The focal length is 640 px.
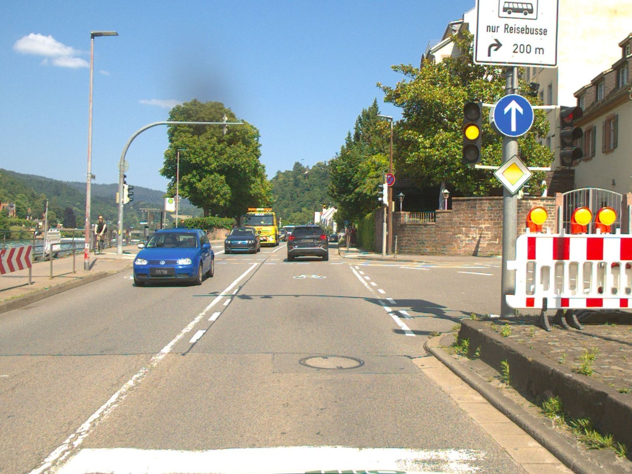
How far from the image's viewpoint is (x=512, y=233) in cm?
2762

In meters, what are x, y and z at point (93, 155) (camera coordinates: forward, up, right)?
(20.37, 2.49, -7.08)

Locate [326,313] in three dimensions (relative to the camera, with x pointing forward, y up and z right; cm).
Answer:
(1118, -127, 18)

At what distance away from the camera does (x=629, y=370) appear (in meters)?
5.03

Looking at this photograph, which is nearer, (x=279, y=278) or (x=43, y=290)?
(x=43, y=290)

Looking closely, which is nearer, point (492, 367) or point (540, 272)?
point (492, 367)

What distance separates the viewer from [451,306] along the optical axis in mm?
12077

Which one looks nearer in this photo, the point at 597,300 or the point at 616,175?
the point at 597,300

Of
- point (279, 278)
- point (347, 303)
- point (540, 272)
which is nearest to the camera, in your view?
point (347, 303)

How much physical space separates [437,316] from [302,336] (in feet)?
10.2

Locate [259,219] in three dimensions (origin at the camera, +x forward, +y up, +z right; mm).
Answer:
(49426, 1277, -4351)

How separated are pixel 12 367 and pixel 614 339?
6396 millimetres

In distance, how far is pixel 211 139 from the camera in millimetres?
79781

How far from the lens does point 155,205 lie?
44.9 metres

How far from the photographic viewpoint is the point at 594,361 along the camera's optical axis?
5179 mm

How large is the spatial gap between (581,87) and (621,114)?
10.4 meters

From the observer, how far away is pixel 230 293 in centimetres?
1430

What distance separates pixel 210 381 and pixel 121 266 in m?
16.9

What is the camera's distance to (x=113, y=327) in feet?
31.8

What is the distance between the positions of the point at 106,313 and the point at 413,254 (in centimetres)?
1875

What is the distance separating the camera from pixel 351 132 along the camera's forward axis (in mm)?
55383

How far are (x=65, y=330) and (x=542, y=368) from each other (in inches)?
268

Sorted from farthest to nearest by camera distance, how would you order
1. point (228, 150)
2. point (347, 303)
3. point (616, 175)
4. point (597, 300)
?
point (228, 150)
point (616, 175)
point (347, 303)
point (597, 300)
